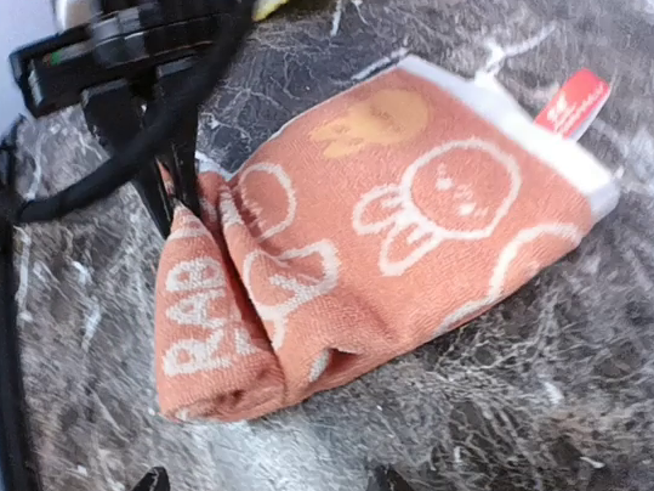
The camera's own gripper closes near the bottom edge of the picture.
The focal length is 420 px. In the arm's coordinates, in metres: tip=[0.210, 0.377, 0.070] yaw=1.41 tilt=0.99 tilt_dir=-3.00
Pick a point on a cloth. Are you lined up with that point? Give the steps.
Cloth: pixel (414, 197)
Spot straight below the gripper: (337, 481)
Gap right in the image ~ 0.045 m
Gap up in the image ~ 0.098 m
Image right, in the arm's axes = (cos(yaw), sin(yaw)) = (cos(1.41), sin(1.41)) = (0.160, 0.987)
Image up, in the arm's axes = (-sin(yaw), cos(yaw)) = (-0.987, 0.160)
Move = gap right * image right + gap up * image up = 0.045 * (0.160, 0.987) + 0.098 * (-0.987, 0.160) = (-0.090, 0.060) m
Target = tip + move = (0.210, 0.377) + (-0.090, 0.060) = (0.120, 0.437) m
Distance to move = sqrt((-0.090)**2 + 0.060**2) = 0.108 m
Lined up (within 0.02 m)? 0.108 >= 0.02, so no
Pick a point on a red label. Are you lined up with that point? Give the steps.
Red label: pixel (575, 106)
Spot straight below the gripper: (337, 481)
Gap right in the image ~ 0.137 m
Gap up in the image ~ 0.142 m
Image right, in the arm's axes = (cos(yaw), sin(yaw)) = (cos(1.41), sin(1.41)) = (0.160, 0.987)
Image up, in the arm's axes = (-sin(yaw), cos(yaw)) = (-0.987, 0.160)
Move = gap right * image right + gap up * image up = 0.137 * (0.160, 0.987) + 0.142 * (-0.987, 0.160) = (-0.118, 0.158) m
Target = tip + move = (0.210, 0.377) + (-0.118, 0.158) = (0.092, 0.535) m
Distance to move = sqrt((-0.118)**2 + 0.158**2) = 0.197 m
Lined up (within 0.02 m)? 0.197 >= 0.02, so no
